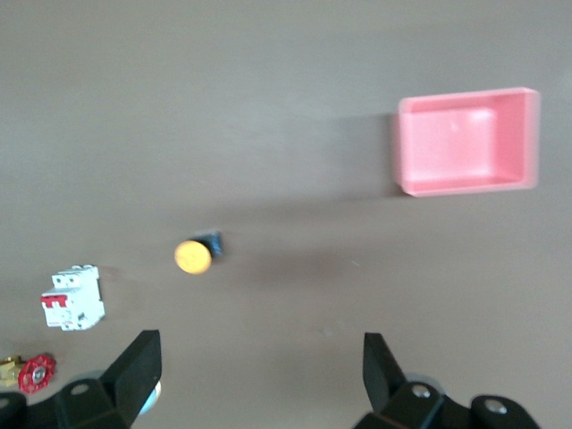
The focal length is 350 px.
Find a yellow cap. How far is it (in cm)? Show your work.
Pixel: (193, 258)
Opposite edges: (176, 249), (209, 266)
Span in pixels = √((209 - 176)² + (266 - 249)²) = 37 px
True span ≈ 4.3 cm
Distance from the camera = focal length · true span / span in pixels = 350 · 4.3 / 37 = 40.7 cm
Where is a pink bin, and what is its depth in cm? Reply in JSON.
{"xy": [466, 142], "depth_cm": 45.5}
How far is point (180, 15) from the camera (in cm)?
43.5
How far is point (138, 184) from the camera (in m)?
0.469
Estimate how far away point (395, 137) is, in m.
0.455
